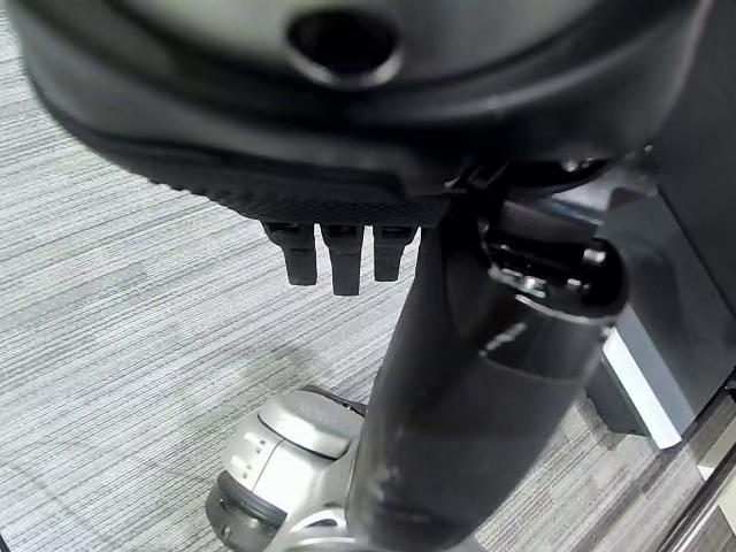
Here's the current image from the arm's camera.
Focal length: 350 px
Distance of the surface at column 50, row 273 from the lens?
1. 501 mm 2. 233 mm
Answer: 1
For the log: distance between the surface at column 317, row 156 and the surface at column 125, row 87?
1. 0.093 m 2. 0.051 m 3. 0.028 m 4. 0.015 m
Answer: 3
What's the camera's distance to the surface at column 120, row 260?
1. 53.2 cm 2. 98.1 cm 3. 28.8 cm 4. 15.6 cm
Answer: 1
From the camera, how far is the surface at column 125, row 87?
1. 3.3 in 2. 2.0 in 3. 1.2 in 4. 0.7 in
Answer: 2
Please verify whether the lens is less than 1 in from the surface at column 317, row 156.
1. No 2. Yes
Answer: 1
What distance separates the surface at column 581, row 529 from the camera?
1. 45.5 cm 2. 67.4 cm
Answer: 2
